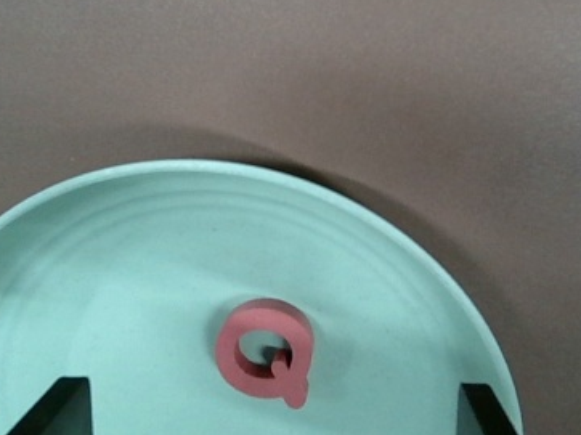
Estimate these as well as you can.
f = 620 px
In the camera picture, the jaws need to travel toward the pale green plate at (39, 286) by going up.
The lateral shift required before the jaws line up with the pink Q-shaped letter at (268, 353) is 0.5 cm left.
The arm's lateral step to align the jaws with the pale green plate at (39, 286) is 8.2 cm left.
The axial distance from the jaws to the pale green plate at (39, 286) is 4.4 cm.
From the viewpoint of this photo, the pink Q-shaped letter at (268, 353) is 21.0 cm away.
